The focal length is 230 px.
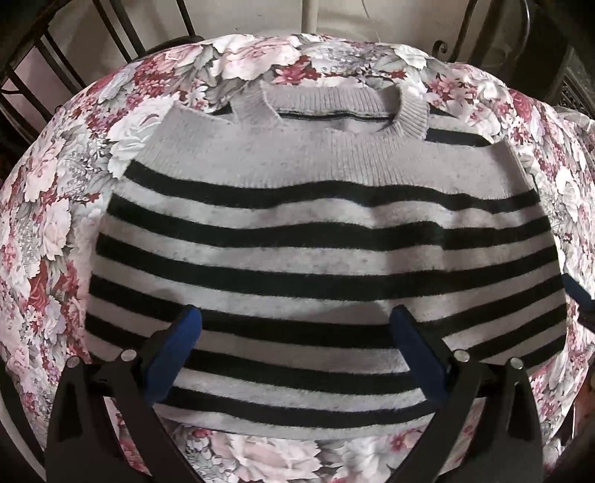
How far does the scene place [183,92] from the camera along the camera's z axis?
7.08 inches

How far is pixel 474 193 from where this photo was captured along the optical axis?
0.478 feet

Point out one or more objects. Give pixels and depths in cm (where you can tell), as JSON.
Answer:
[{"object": "striped sweater", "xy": [315, 237], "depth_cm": 14.1}, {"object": "floral cloth", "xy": [48, 223]}]

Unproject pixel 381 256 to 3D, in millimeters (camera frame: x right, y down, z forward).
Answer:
(53, 8, 132)

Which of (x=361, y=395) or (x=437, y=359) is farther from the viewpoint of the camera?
(x=361, y=395)

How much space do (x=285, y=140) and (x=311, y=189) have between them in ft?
0.151

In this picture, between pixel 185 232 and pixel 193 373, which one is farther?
pixel 185 232

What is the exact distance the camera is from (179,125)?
135 mm

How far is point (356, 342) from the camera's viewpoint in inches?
4.79

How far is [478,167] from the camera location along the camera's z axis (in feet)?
0.492

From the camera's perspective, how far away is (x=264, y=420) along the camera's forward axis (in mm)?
112

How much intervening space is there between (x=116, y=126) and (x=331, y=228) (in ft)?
0.848

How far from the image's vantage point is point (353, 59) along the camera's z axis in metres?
0.180

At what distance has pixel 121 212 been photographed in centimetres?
13.0

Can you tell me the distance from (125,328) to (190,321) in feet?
0.241

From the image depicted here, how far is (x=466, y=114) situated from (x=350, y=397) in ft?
0.889

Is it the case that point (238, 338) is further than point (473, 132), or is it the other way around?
point (473, 132)

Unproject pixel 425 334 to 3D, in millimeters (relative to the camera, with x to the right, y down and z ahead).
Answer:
(55, 39, 79)
